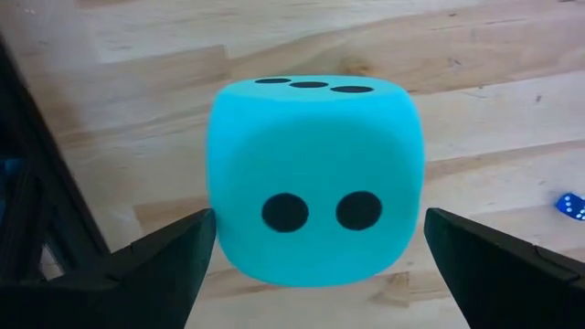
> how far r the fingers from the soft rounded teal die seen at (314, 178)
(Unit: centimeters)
About 2.3 cm.
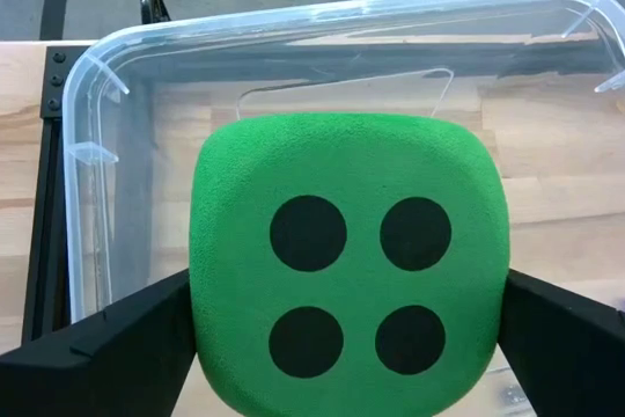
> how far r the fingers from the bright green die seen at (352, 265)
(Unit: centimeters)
About 2.5 cm.
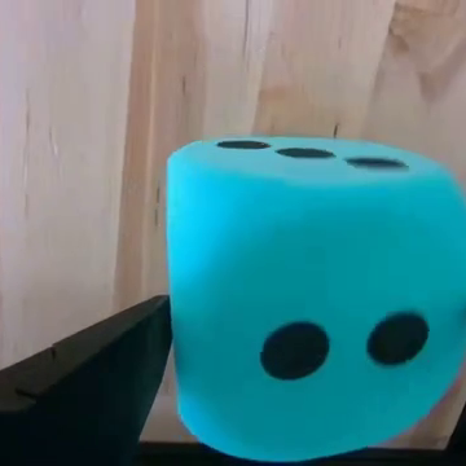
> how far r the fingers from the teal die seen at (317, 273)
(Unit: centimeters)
About 2.3 cm.
